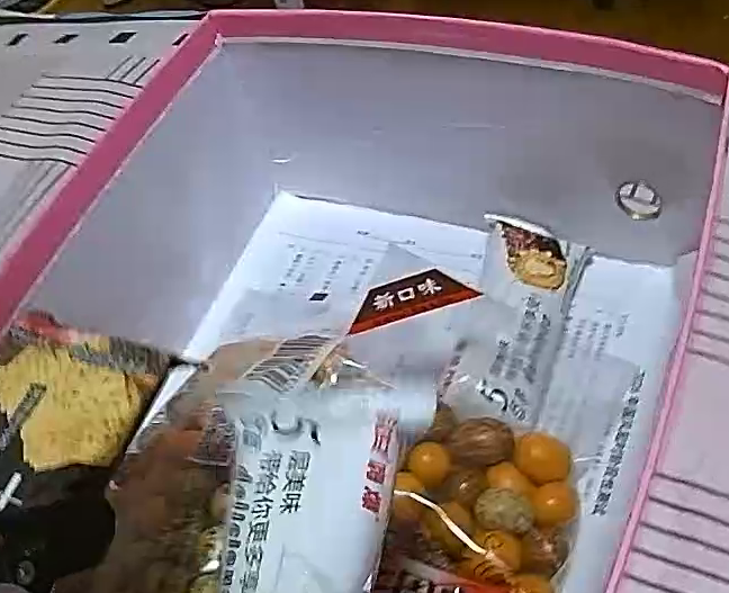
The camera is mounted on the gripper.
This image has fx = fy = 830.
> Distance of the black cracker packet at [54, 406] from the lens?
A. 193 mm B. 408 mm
A
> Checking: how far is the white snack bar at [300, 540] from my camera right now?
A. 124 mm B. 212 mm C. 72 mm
A
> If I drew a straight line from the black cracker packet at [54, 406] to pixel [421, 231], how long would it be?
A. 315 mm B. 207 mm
B
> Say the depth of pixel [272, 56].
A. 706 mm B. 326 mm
B
